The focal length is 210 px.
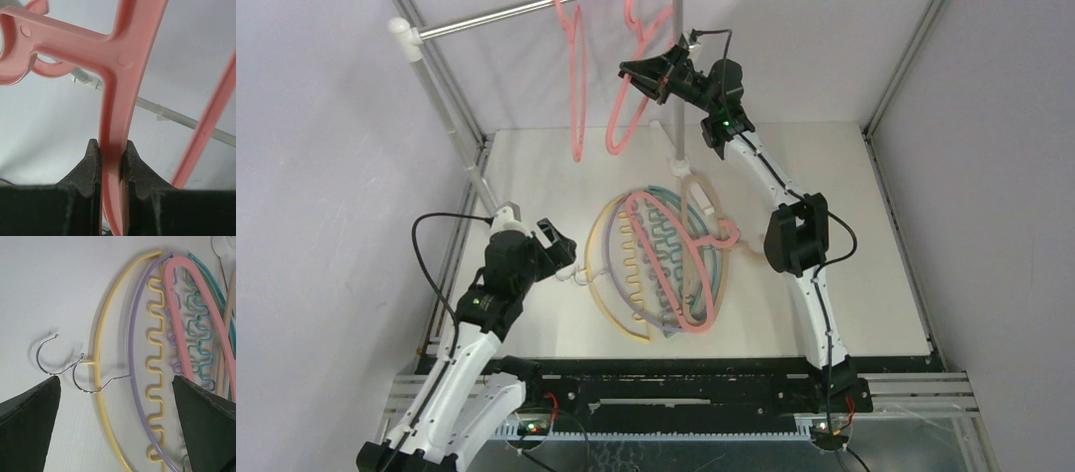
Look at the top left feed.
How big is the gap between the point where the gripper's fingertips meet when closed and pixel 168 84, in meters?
0.529

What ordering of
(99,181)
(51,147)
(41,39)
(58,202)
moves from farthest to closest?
(51,147) > (41,39) > (99,181) > (58,202)

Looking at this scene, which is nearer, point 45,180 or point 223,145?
point 223,145

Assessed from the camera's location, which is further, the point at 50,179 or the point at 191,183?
the point at 50,179

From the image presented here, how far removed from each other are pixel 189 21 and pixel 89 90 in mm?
357

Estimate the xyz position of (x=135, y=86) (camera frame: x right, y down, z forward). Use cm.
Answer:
(0.8, -1.4, 9.7)

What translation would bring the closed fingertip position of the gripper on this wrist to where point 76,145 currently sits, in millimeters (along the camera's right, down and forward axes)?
(-153, 86, 649)

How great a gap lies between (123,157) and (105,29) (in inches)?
22.28

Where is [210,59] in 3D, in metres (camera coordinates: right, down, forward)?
(0.258, -0.163, 0.591)

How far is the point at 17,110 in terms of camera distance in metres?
0.794

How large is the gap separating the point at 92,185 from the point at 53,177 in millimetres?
890

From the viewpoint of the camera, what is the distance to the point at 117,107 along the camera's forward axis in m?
0.104

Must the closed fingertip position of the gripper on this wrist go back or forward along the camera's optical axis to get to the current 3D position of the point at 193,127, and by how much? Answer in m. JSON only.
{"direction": "forward", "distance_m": 0.324}

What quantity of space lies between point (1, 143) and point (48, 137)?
23.4 cm

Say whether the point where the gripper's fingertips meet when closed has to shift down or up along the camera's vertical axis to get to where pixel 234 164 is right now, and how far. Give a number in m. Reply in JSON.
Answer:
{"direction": "down", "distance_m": 0.137}

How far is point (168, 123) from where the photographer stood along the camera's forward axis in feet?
2.267

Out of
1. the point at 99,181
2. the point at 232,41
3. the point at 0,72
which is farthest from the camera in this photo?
the point at 232,41

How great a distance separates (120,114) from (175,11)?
1.827 feet

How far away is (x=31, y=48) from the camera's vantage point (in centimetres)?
10.9

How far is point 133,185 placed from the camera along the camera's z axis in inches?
2.78

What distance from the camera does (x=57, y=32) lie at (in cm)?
9.8

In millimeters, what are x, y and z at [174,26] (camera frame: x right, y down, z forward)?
(153, -250, 576)

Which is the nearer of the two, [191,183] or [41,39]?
[41,39]

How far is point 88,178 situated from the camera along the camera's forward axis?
0.080 meters

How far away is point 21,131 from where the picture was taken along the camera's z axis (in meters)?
0.831

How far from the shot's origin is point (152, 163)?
2.509 feet

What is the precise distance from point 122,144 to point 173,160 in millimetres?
670
